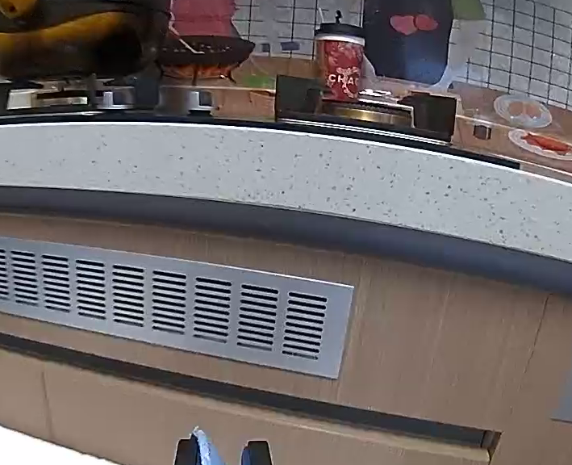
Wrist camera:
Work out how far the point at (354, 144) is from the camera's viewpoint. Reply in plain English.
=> 32.5 centimetres.
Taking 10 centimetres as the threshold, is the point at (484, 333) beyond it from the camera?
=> Yes
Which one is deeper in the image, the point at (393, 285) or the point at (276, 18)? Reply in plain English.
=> The farther one is the point at (276, 18).
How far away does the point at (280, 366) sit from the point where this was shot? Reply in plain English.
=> Somewhere near 39.7 centimetres.
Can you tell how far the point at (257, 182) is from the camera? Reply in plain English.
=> I'd say 34.3 centimetres.
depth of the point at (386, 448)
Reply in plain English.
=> Looks like 39.6 centimetres.
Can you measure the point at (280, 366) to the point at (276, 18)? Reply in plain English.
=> Estimated: 70.1 centimetres.
